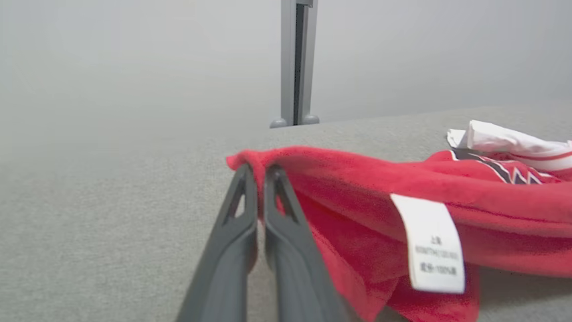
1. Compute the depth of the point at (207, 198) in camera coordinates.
286 mm
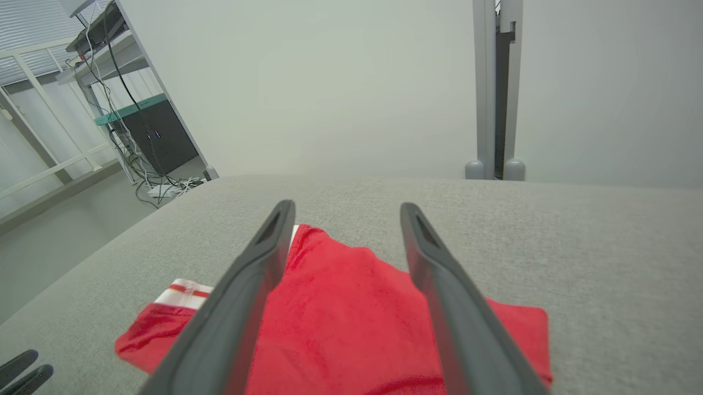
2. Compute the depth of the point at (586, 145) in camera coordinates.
486 mm
